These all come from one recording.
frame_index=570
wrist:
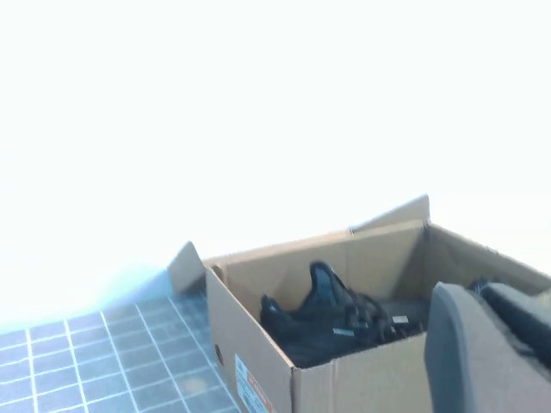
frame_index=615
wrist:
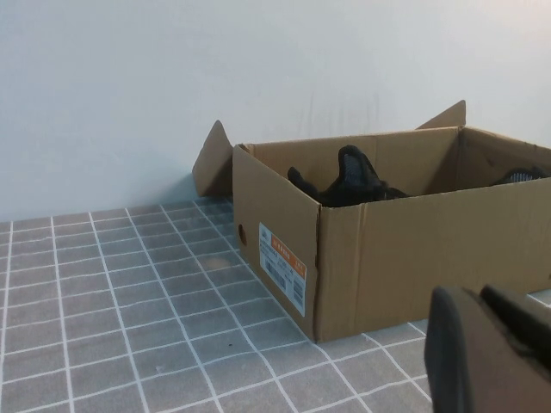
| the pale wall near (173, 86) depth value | 69.5cm |
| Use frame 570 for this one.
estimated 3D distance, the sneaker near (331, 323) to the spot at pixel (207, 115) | 32.2cm |
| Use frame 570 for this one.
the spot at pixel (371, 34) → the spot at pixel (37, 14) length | 43.6cm |
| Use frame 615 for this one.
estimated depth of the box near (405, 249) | 43.9cm |
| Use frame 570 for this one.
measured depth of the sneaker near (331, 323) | 56.3cm |
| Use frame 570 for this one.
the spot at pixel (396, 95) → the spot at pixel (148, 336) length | 51.3cm |
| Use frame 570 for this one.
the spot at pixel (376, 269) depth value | 68.7cm |
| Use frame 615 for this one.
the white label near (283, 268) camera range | 47.2cm |
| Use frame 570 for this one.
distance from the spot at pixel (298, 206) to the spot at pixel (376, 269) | 18.3cm |
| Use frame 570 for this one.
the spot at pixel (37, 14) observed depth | 56.7cm |
